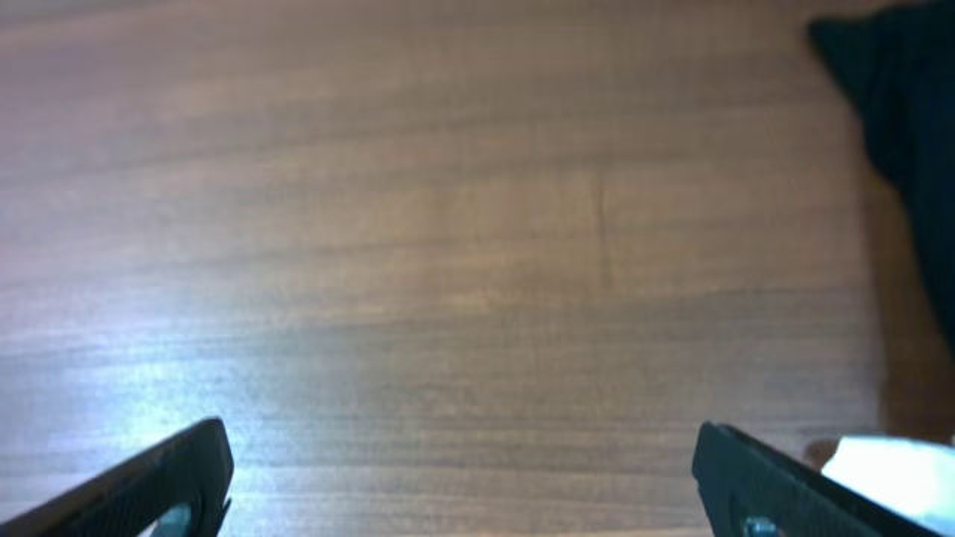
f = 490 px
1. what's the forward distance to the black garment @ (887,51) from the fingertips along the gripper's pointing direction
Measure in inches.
11.7 inches.
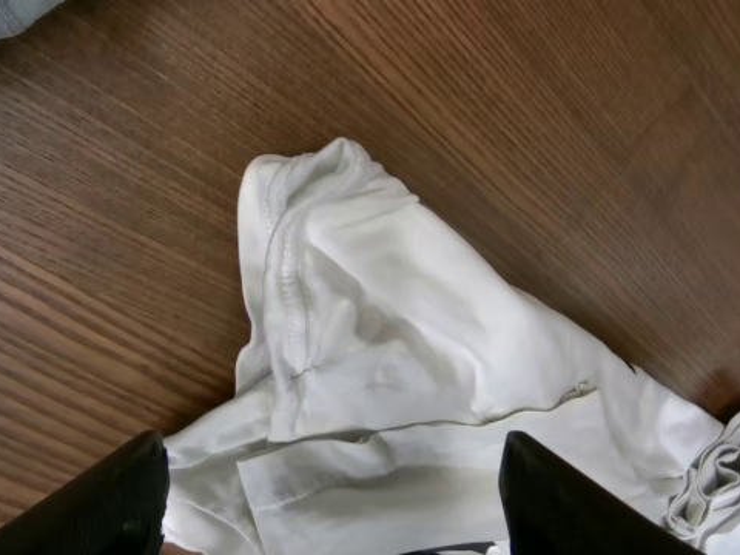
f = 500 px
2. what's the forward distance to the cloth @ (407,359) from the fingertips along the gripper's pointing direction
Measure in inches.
4.0 inches.
